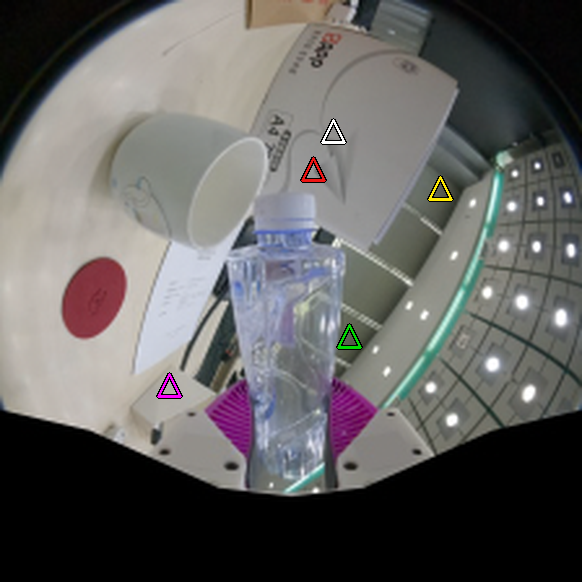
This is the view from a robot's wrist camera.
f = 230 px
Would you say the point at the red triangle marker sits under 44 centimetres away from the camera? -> yes
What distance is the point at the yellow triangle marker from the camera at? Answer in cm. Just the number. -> 394
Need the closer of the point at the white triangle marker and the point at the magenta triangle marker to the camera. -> point at the white triangle marker
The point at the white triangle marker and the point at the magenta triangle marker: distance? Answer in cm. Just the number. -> 53
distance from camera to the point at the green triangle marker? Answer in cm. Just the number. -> 553
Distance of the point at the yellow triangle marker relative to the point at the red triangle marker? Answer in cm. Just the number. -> 542
